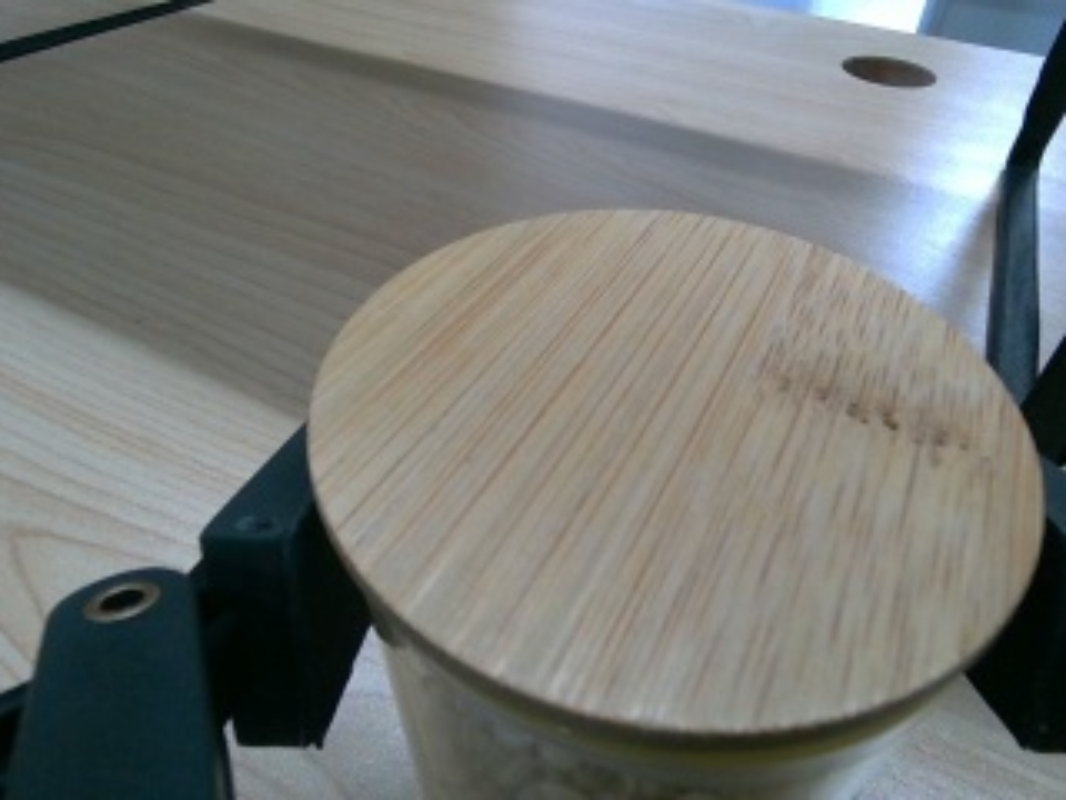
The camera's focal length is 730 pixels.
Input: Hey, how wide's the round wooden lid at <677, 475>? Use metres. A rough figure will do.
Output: 0.05 m
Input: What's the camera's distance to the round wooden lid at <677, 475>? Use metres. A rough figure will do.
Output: 0.05 m
